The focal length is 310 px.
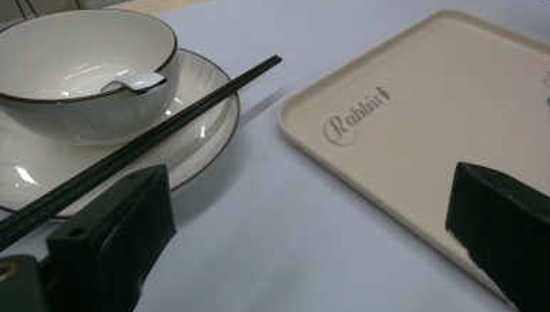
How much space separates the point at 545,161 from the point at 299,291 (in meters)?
0.249

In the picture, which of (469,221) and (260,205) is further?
(260,205)

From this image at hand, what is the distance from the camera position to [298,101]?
28.5cm

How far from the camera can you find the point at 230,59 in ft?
1.092

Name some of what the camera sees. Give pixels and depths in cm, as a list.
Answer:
- spoon [138,81]: 15.8 cm
- white plate [207,137]: 24.3 cm
- bowl [77,79]: 24.0 cm

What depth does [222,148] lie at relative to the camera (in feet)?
0.678

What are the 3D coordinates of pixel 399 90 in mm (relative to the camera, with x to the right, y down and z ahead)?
(128, -67, 316)

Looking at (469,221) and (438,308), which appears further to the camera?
(438,308)

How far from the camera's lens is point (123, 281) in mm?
68

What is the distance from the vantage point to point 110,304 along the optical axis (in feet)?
0.207

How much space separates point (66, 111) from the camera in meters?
0.168

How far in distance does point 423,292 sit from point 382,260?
0.096 ft

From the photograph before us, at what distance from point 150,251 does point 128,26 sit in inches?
8.58

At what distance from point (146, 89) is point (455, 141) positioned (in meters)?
0.255

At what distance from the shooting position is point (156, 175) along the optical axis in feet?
0.281

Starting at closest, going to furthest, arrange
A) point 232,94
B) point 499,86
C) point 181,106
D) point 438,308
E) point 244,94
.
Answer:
point 438,308, point 232,94, point 181,106, point 244,94, point 499,86

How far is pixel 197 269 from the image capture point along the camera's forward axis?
0.184 metres

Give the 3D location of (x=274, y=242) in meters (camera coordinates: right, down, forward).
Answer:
(0.000, 0.056, 0.198)
